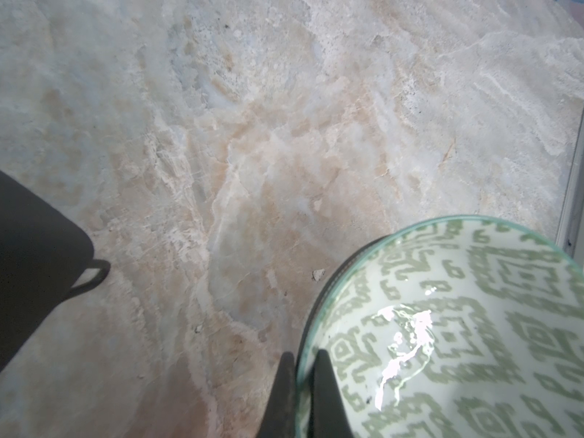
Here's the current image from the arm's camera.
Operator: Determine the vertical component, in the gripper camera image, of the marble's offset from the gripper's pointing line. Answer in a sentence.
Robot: In the eye-in-hand camera, the up/down gap between the gripper's aim and the marble is 63 mm up.
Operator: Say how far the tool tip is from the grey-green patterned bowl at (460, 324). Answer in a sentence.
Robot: The distance separating the grey-green patterned bowl from the fingertips is 88 mm.
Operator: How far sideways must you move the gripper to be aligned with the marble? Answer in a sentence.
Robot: The sideways correction needed to align the end effector with the marble is 39 mm left.
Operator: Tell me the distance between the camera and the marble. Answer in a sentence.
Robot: From the lens, the marble is about 157 mm away.
